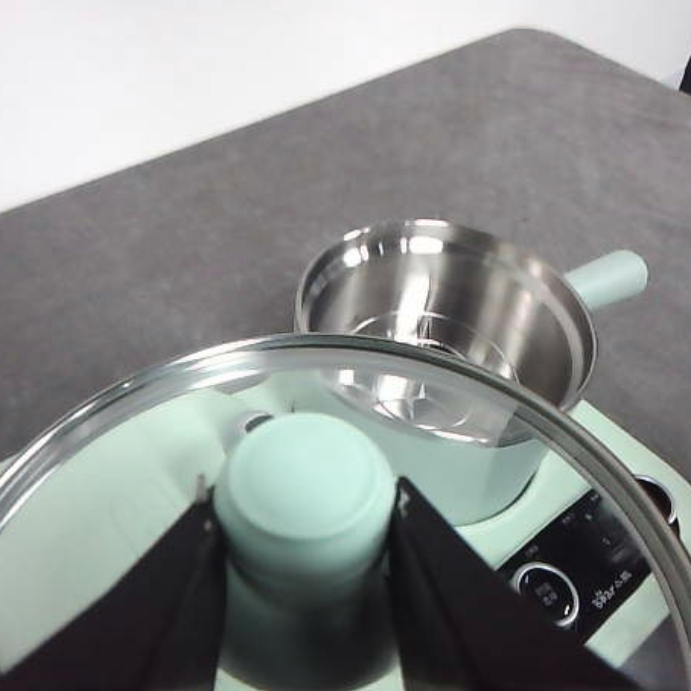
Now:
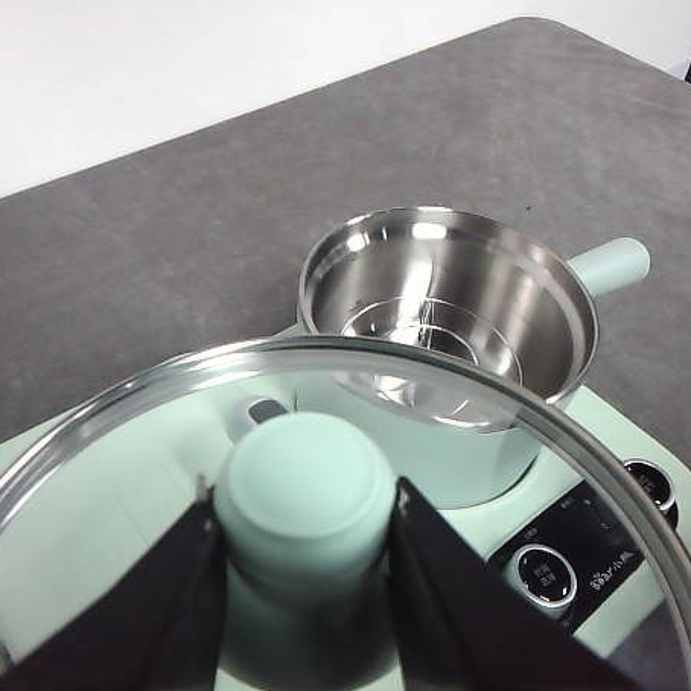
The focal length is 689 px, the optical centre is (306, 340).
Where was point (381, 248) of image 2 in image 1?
[378, 263]
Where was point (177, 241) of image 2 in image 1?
[174, 255]
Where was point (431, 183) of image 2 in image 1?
[428, 195]
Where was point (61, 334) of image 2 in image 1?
[58, 350]
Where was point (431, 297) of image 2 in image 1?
[429, 311]
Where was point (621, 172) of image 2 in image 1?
[618, 183]
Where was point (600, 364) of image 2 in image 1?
[599, 377]
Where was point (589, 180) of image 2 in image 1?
[586, 191]
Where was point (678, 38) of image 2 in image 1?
[672, 48]
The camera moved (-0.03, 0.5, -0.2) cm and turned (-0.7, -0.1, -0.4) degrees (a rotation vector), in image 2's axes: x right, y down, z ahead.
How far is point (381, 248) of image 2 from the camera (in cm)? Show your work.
Match in image 1: (378, 263)
Lens distortion: small
Corrected for the turn = (378, 263) rotated by (0.7, 0.1, 0.4) degrees = (380, 255)
Shift in y = 255 - 248 = 7 px, too small to triangulate
Depth ≈ 41.0 cm
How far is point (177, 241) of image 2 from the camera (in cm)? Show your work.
Match in image 1: (174, 255)
Lens distortion: small
Corrected for the turn = (174, 255) rotated by (0.7, 0.1, 0.4) degrees = (176, 246)
Shift in y = 246 - 241 = 5 px, too small to triangulate
Depth ≈ 59.9 cm
